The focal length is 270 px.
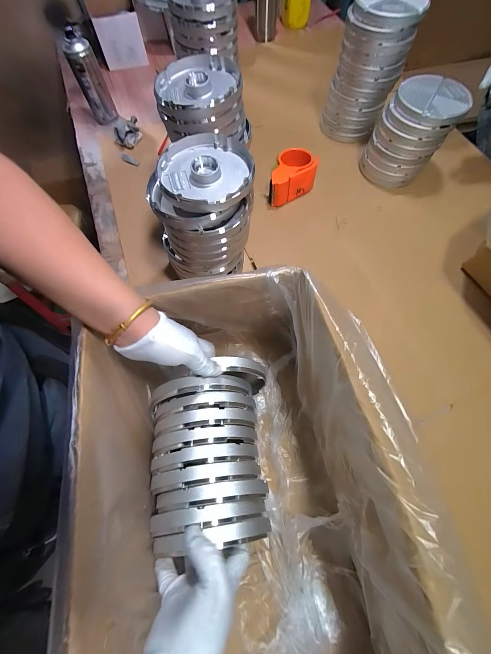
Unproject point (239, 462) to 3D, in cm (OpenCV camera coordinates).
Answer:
(-0.7, 16.1, 31.5)

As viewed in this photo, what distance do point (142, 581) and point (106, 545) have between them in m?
0.082

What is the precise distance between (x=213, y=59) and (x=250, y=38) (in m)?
0.671

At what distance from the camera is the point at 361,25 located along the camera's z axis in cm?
50.8

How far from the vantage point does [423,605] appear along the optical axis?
0.649 ft

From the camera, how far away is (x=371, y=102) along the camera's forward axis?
0.611m

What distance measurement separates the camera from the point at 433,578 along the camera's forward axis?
0.194 meters

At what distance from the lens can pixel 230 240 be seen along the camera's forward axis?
40.3cm

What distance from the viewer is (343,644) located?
325 millimetres

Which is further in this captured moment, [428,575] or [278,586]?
[278,586]

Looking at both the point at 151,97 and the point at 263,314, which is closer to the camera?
the point at 263,314

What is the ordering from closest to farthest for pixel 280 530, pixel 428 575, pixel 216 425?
pixel 428 575
pixel 216 425
pixel 280 530

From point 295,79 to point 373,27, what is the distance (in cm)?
34.2

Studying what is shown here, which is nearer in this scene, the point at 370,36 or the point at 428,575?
the point at 428,575

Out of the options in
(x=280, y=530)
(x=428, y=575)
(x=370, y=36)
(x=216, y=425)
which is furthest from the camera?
(x=370, y=36)

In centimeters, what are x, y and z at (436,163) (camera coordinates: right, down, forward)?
(46.4, -39.6, 64.3)

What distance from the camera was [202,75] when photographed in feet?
1.337

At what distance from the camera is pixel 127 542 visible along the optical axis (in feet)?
0.904

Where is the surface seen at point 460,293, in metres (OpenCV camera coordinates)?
(0.427, -0.066, 0.526)

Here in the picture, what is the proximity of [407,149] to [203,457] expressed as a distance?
2.228 ft

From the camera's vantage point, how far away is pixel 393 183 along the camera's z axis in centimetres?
61.7

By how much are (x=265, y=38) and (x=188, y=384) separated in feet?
3.712

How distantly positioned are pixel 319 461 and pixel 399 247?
17.99 inches
